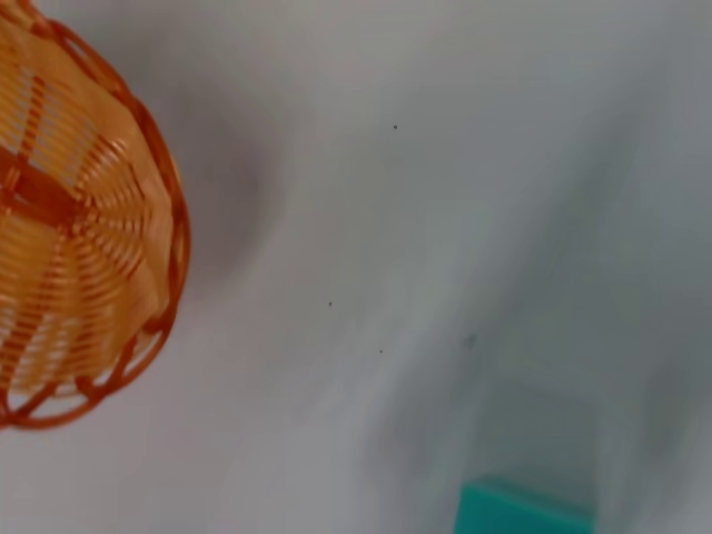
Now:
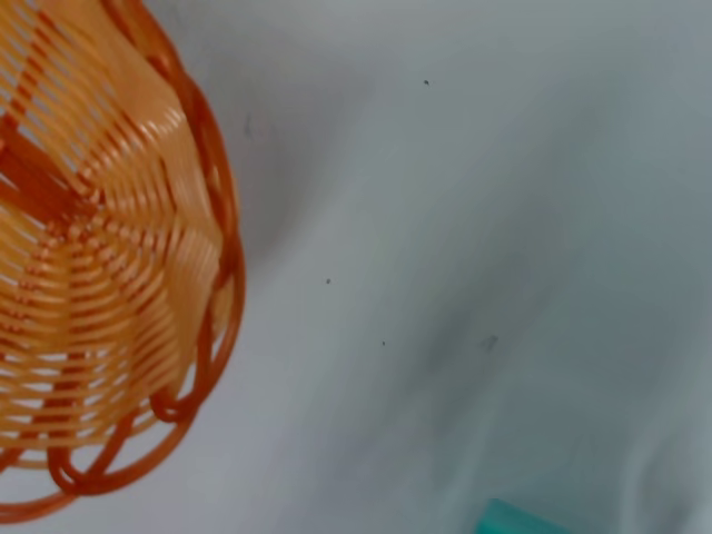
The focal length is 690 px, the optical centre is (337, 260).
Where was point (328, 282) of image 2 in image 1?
[299, 271]
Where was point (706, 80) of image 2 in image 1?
[587, 70]
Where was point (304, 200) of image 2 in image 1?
[272, 207]
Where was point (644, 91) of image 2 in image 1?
[536, 86]
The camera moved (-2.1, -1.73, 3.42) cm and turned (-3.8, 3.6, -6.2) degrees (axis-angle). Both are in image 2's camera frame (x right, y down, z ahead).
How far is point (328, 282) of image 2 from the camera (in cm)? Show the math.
Same point in image 1: (299, 271)
Lens distortion: small
Without the rotation = (299, 271) rotated by (3.8, -3.6, 6.2) degrees = (257, 219)
Parallax in x = 257 − 328 = -71 px
Pixels from centre = 257 − 337 = -80 px
Depth = (focal length × move right − pixels from centre × move ahead) / parallax = (690 × (-2.1) − (-80) × 3.42) / (-71) = (-1449 − (-273.6)) / (-71) = -1175.4 / (-71) = 16.6 cm
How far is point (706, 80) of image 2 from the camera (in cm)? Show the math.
Same point in image 1: (587, 70)
Lens distortion: small
Without the rotation = (587, 70) rotated by (3.8, -3.6, 6.2) degrees = (565, 51)
Parallax in x = 565 − 706 = -141 px
Pixels from centre = 565 − 337 = 228 px
Depth = (focal length × move right − pixels from centre × move ahead) / parallax = (690 × (-2.1) − 228 × 3.42) / (-141) = (-1449 − 779.76) / (-141) = -2228.76 / (-141) = 15.8 cm
